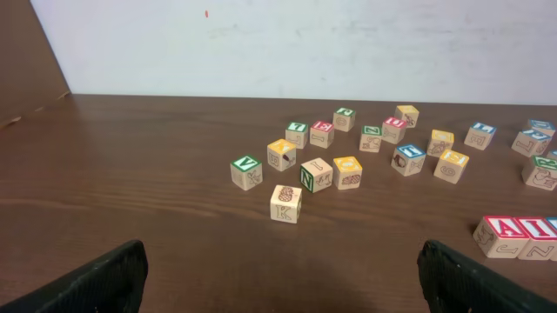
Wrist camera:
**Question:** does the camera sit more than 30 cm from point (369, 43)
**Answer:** Yes.

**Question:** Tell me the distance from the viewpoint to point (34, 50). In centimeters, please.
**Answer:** 57 cm.

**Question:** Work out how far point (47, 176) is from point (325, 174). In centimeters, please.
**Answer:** 39 cm.

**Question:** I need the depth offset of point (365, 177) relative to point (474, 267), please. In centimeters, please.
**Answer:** 31 cm.

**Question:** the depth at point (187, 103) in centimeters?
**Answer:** 60 cm.

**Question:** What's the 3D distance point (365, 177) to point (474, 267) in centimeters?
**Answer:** 32 cm.

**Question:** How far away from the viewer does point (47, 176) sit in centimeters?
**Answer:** 39 cm.

